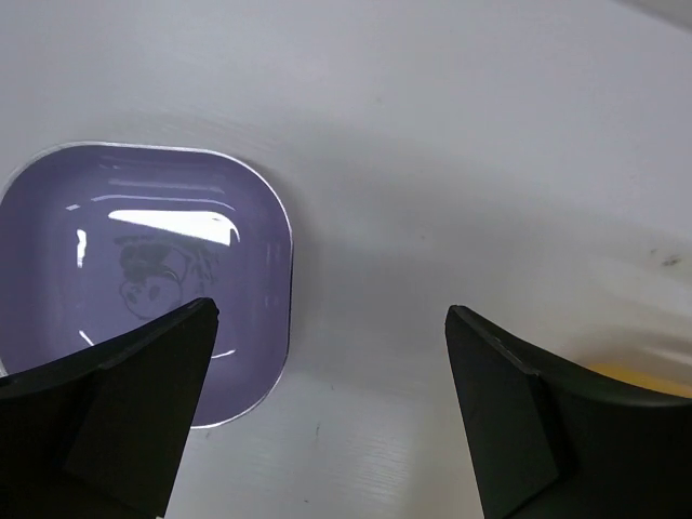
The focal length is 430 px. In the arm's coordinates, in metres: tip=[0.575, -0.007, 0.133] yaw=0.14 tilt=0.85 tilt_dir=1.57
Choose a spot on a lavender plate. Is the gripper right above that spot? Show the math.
Lavender plate: at (119, 233)
Going straight down, the gripper lands at: (308, 282)
Gap right in the image ≈ -0.108 m
Gap up in the image ≈ 0.028 m
Image right, in the arm's axes = (cos(yaw), sin(yaw)) = (cos(0.14), sin(0.14)) = (0.990, 0.140)
Image up, in the arm's axes = (-sin(yaw), cos(yaw)) = (-0.140, 0.990)
Move = gap right × image right + gap up × image up = -0.108 × (0.990, 0.140) + 0.028 × (-0.140, 0.990) = (-0.111, 0.013) m
New position = tip + move = (0.575, -0.007) + (-0.111, 0.013) = (0.464, 0.006) m
Length of the move = √((-0.111)² + 0.013²) = 0.112 m
Lined up (within 0.02 m)? 0.112 ≥ 0.02, so no
